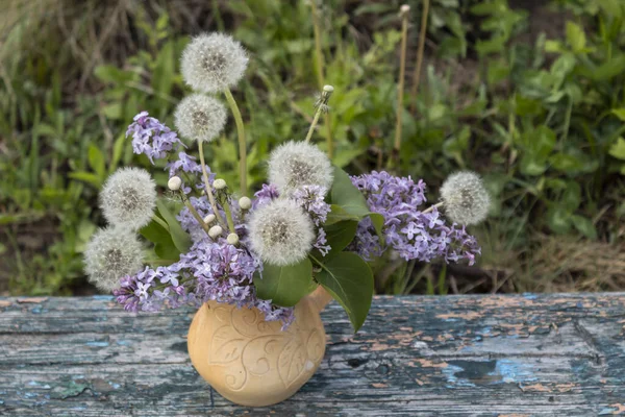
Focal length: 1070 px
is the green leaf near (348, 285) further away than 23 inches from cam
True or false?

true

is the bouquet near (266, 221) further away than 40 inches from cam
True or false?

false

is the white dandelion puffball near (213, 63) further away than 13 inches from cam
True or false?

true

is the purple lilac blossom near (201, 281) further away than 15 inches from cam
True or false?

true

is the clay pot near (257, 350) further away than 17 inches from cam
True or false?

true

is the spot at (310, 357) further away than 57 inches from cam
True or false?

false

